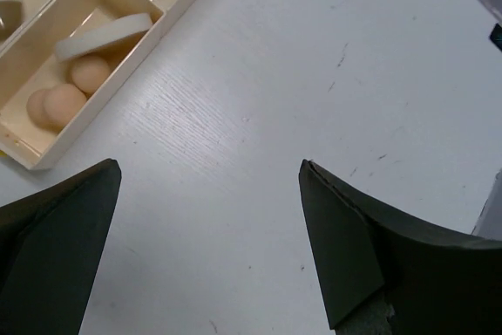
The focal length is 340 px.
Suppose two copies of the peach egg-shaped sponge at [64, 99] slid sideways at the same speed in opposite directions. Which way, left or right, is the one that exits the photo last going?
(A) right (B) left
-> (A) right
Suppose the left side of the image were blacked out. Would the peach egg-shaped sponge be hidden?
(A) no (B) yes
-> (B) yes
